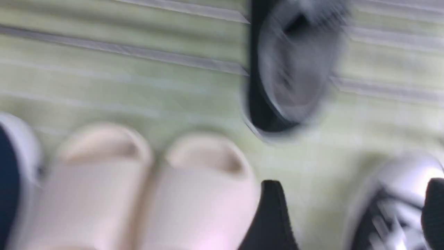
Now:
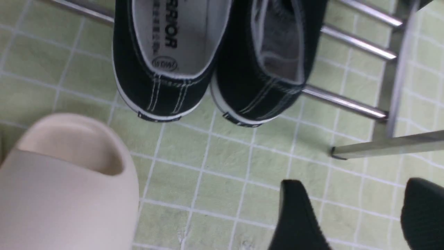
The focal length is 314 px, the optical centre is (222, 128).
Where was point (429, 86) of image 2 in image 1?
out of view
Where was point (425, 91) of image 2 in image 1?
out of view
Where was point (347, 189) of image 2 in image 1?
out of view
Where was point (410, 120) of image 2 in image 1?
out of view
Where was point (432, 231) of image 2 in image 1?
on the gripper
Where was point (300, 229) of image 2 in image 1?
on the gripper
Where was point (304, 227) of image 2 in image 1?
on the gripper
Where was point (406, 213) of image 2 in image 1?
on the gripper
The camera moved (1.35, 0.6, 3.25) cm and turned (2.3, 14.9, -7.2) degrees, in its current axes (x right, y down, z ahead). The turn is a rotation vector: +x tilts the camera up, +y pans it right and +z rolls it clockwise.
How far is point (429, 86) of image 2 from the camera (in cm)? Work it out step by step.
Same point in image 1: out of view, so can't triangulate
Depth ≈ 43.8 cm
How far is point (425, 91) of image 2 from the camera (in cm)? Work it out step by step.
Same point in image 1: out of view, so can't triangulate
Depth ≈ 43.4 cm
